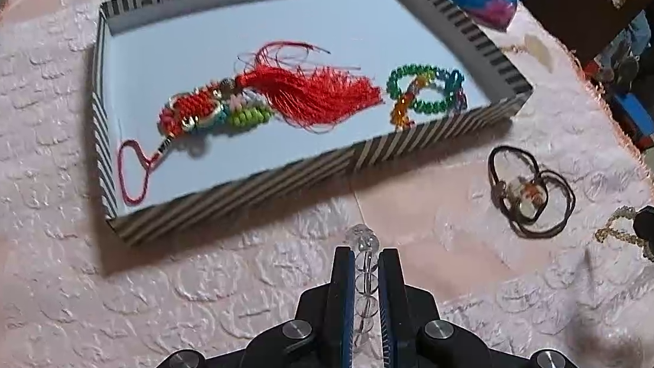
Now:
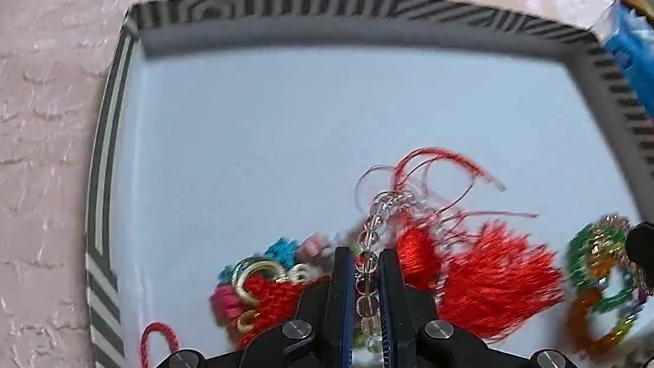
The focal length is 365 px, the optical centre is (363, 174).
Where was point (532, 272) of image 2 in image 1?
[353, 90]
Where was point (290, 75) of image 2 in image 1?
[194, 25]
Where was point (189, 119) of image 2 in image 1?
[141, 55]
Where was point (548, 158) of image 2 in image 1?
[366, 37]
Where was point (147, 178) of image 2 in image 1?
[120, 83]
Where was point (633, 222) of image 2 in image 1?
[454, 67]
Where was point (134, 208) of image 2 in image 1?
[114, 97]
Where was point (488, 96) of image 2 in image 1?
[319, 14]
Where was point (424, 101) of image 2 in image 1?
[274, 22]
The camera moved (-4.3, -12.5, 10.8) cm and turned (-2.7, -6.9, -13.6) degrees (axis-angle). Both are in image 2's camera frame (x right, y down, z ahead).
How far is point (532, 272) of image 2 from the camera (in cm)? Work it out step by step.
In image 1: (353, 90)
Lens distortion: too large to triangulate
Depth ≈ 16.8 cm
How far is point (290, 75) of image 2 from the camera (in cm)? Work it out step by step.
In image 1: (194, 25)
Lens distortion: too large to triangulate
Depth ≈ 18.7 cm
